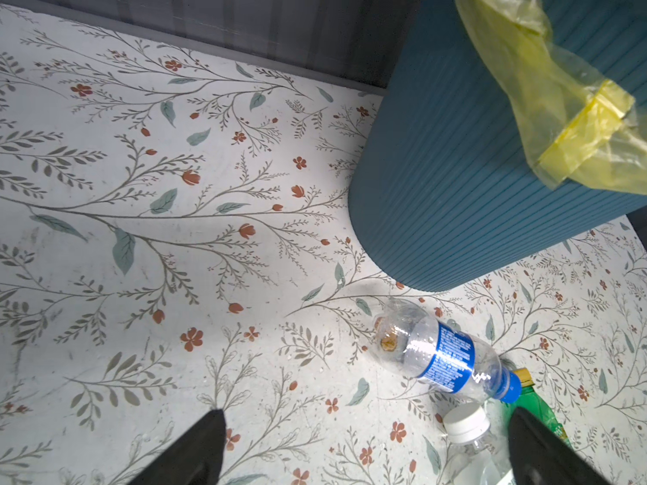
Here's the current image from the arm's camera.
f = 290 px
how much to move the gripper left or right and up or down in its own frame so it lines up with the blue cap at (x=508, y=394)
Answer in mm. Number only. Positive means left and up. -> [-143, -152]
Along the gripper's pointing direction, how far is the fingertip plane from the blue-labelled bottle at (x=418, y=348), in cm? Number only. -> 12.7
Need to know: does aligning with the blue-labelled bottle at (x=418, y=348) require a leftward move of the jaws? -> no
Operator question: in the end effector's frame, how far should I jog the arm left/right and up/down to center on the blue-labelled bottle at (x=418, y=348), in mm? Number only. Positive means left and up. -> [-47, -86]
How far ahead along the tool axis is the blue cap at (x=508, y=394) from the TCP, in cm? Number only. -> 13.7
